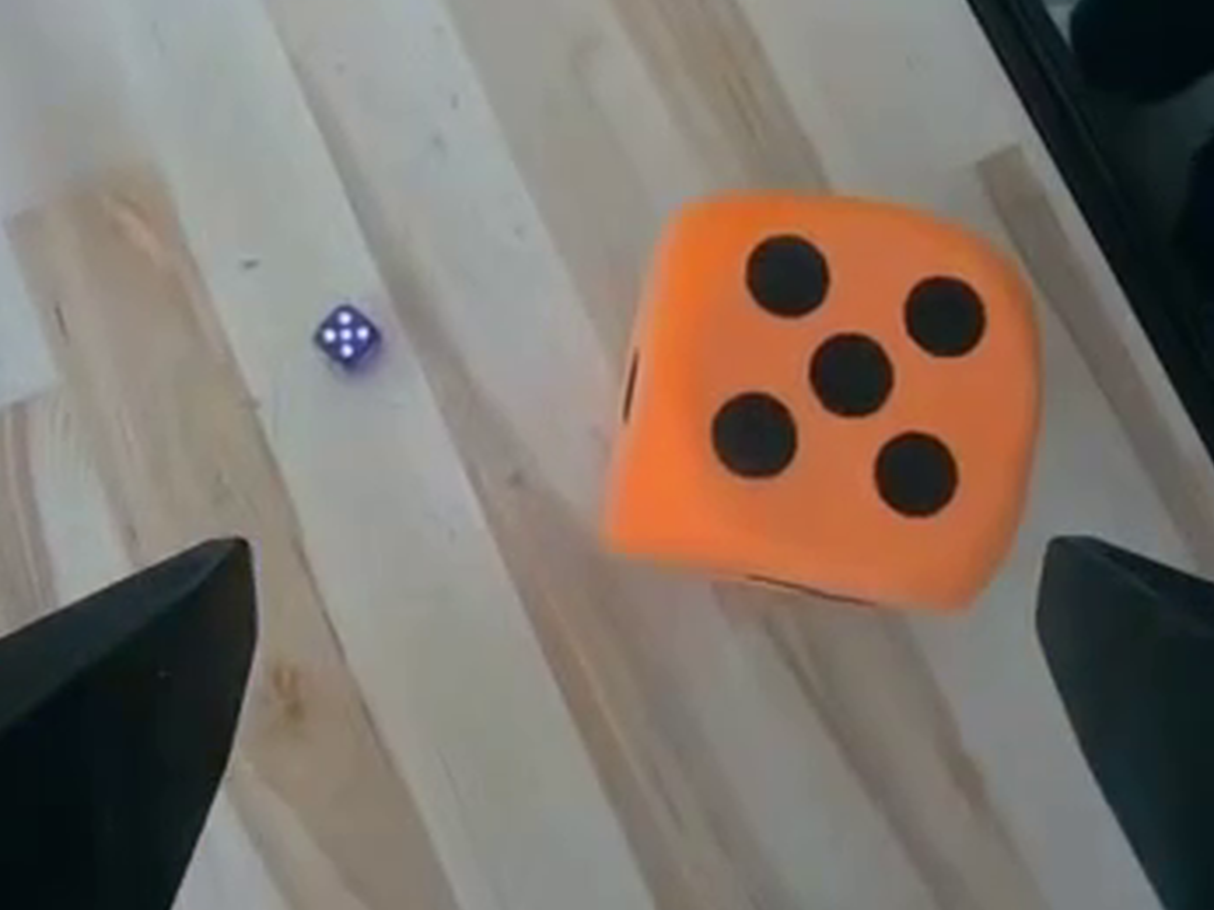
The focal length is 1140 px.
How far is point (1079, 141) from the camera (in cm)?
32.1
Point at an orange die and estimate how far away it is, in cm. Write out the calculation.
Position in the image: (834, 365)
Opposite edges: (796, 584), (872, 203)
Apparent span = √((872 − 796)² + (584 − 203)²) = 389 px
Physical span ≈ 7.8 cm
Depth = focal length × physical span / apparent span = 1140 × 7.8 / 389 = 22.9 cm
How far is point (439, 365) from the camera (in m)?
0.30
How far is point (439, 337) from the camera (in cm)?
30.1
